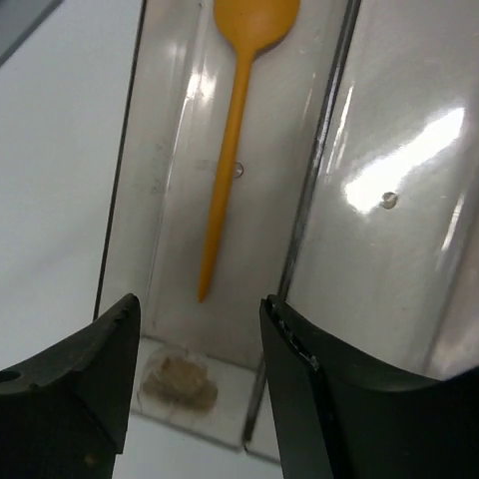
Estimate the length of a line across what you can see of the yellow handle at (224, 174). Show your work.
True size ≈ 13.0 cm
Opposite edges: (201, 301), (246, 55)
Size in the image = √((246 − 201)² + (301 − 55)²) = 250 px
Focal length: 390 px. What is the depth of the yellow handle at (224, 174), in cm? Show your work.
Depth = focal length × true size / size in the image = 390 × 13.0 / 250 = 20.3 cm
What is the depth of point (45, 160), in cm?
24.0
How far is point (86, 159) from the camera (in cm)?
23.3
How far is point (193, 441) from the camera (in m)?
0.239
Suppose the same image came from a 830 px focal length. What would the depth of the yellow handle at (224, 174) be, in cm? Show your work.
Depth = focal length × true size / size in the image = 830 × 13.0 / 250 = 43.2 cm
